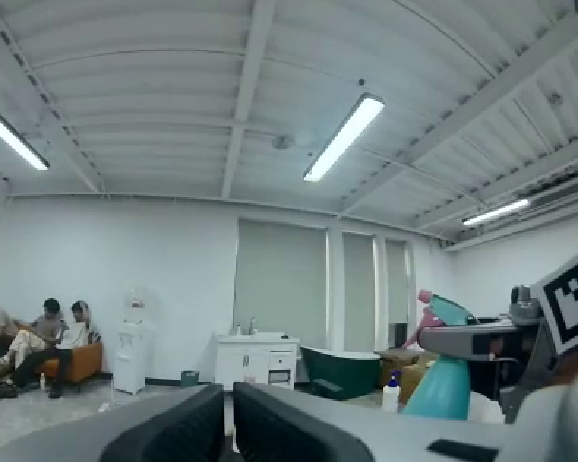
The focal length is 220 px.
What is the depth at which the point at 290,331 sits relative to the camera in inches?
121.90

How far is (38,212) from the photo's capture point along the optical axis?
6.643 ft

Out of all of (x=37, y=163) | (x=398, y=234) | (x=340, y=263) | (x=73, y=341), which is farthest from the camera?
(x=398, y=234)

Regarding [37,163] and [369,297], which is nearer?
[37,163]

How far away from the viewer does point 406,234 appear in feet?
14.70

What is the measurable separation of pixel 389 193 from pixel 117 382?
4.55 metres

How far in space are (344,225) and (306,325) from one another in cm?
180.3

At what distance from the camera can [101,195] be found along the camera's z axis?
2.54 metres

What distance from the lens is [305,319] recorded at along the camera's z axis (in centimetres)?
324.3

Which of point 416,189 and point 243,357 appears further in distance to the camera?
point 416,189

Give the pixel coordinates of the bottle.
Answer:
[439,388]

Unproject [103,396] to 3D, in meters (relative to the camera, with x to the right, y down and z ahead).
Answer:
(-1.895, 1.773, 1.375)

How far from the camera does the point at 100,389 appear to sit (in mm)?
1498

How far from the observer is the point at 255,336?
259.8 cm

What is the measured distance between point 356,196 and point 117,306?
12.184 ft

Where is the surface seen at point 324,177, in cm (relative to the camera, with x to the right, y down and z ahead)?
(47.9, -71.5, 308.7)

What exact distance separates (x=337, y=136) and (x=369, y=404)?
295.5 cm

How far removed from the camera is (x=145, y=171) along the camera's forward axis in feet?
8.32
